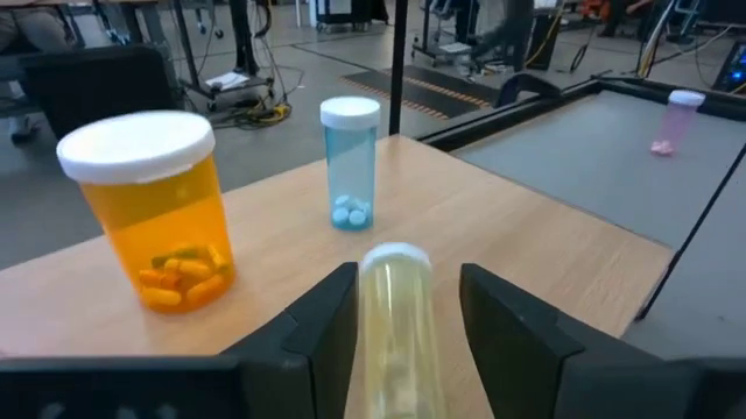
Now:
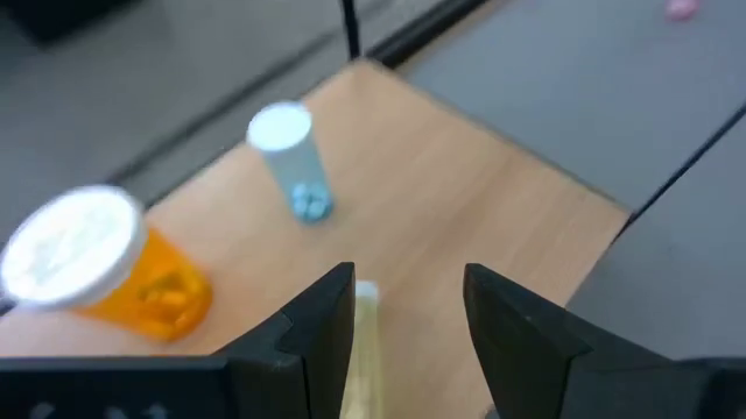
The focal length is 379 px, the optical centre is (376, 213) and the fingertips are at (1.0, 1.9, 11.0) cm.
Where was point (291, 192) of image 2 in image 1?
[335, 200]
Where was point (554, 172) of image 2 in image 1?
[590, 216]
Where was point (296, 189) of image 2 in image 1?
[340, 198]
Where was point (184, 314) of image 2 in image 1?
[200, 286]
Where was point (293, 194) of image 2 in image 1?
[335, 202]
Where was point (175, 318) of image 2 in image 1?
[188, 288]
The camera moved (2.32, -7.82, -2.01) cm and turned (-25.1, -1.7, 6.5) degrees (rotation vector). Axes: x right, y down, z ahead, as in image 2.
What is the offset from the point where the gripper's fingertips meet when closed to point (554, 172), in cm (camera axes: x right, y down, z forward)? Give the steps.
In image 1: (590, 216)
Lens distortion: small
Without the rotation = (590, 216) rotated by (25.1, 1.7, -6.5) degrees = (620, 8)
Shift in y = 8 − 172 = -164 px
Pixels from centre = 8 − 213 = -205 px
Depth = (focal length × move down − pixels from centre × move ahead) / shift = (379 × (-7.82) − (-205) × (-2.01)) / (-164) = (-2963.78 − 412.05) / (-164) = -3375.83 / (-164) = 20.6 cm
Right of the camera = (x − centre x) × depth / focal length = (554 − 376) × 20.6 / 379 = 9.7 cm
Down from the camera = (y − centre y) × depth / focal length = (172 − 213) × 20.6 / 379 = -2.2 cm
Offset = (right, down, depth) − fingertips = (9.7, -2.2, 20.6) − (1.0, 1.9, 11.0) = (8.7, -4.1, 9.6) cm
Between the fingers? no
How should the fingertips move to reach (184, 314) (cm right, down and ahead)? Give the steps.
In image 1: (200, 286)
Lens distortion: small
Without the rotation = (200, 286) rotated by (25.1, 1.7, -6.5) degrees = (213, 137)
Shift in y = 137 − 314 = -177 px
Pixels from centre = 137 − 213 = -76 px
Depth = (focal length × move down − pixels from centre × move ahead) / shift = (379 × (-7.82) − (-76) × (-2.01)) / (-177) = (-2963.78 − 152.76) / (-177) = -3116.54 / (-177) = 17.6 cm
Right of the camera = (x − centre x) × depth / focal length = (184 − 376) × 17.6 / 379 = -8.9 cm
Down from the camera = (y − centre y) × depth / focal length = (314 − 213) × 17.6 / 379 = 4.7 cm
Offset = (right, down, depth) − fingertips = (-8.9, 4.7, 17.6) − (1.0, 1.9, 11.0) = (-9.9, 2.8, 6.6) cm
Between the fingers? no
